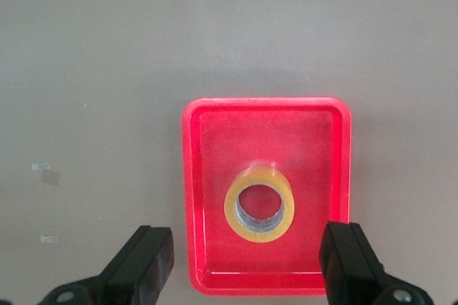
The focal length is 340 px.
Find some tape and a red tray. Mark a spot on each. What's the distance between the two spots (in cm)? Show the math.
Tape: pixel (254, 229), depth ≈ 54.0 cm
Red tray: pixel (297, 135), depth ≈ 55.8 cm
Gap across the image ≈ 16.4 cm
Depth gap = 55.8 - 54.0 = 1.8 cm
Straight-line distance = sqrt(gap across the image^2 + depth gap^2) = sqrt(16.4^2 + 1.8^2) = 16.5 cm
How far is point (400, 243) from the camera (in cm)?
58.1
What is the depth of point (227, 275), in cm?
58.9
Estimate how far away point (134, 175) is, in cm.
57.5
